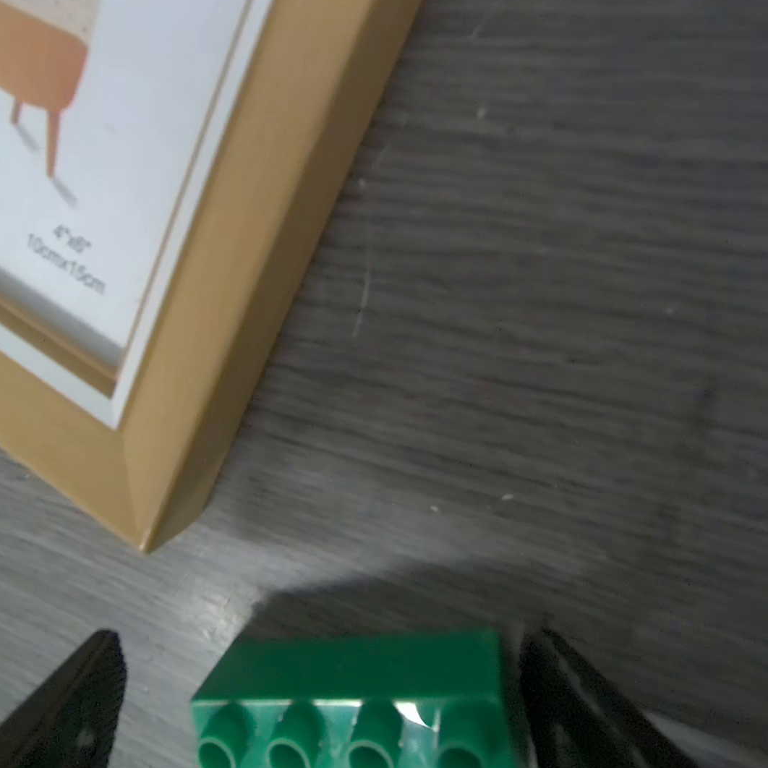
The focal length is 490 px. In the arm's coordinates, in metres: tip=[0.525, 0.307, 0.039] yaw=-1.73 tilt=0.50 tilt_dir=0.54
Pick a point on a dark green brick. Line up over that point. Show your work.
Dark green brick: at (355, 720)
Going straight down, the gripper lands at: (359, 608)
Error right in the picture: about 0.006 m
Error up in the picture: about -0.009 m
Picture right, in the arm's axes = (cos(yaw), sin(yaw)) = (cos(-1.73), sin(-1.73)) = (-0.159, -0.987)
Picture up, in the arm's axes = (-sin(yaw), cos(yaw)) = (0.987, -0.159)
Move = error right * picture right + error up * picture up = 0.006 * (-0.159, -0.987) + (-0.009) * (0.987, -0.159) = (-0.010, -0.004) m
Goal = tip + move = (0.525, 0.307) + (-0.010, -0.004) = (0.515, 0.303) m
Distance to move = sqrt((-0.010)^2 + (-0.004)^2) = 0.011 m
Lined up before the move (within 0.02 m)? 0.011 < 0.02, so yes
